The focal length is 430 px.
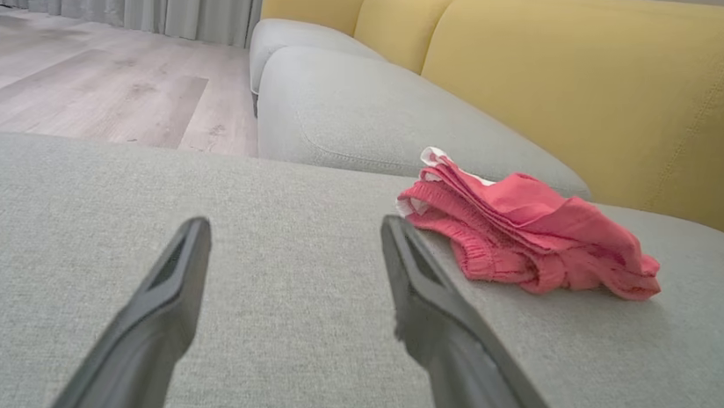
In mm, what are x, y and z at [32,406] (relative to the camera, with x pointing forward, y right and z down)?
(159, -137, 86)

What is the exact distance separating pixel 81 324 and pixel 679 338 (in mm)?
390

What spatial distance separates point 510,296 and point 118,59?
8.296 feet

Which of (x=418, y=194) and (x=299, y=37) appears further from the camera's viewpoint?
(x=299, y=37)

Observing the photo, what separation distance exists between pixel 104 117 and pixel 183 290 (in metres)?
1.63

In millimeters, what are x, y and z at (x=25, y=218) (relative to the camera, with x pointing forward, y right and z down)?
(256, -227, 10)

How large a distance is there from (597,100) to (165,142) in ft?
3.93

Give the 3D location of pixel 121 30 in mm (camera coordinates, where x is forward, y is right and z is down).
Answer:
(2973, -1809, -1323)

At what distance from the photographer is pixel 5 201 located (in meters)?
0.27

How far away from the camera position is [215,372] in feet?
0.66

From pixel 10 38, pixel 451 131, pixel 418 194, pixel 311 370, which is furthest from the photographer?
pixel 10 38

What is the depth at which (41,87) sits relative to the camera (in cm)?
152.3

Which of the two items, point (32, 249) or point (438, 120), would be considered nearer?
point (32, 249)

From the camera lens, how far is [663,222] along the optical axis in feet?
1.99

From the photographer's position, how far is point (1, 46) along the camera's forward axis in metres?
1.92

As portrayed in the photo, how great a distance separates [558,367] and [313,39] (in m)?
1.85

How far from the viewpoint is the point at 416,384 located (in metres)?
0.23

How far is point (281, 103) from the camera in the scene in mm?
947

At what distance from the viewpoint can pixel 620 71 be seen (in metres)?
0.87

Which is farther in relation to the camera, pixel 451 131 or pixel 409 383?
pixel 451 131

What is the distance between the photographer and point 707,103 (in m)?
0.74

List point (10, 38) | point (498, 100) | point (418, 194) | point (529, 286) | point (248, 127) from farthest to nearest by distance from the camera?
1. point (10, 38)
2. point (248, 127)
3. point (498, 100)
4. point (418, 194)
5. point (529, 286)
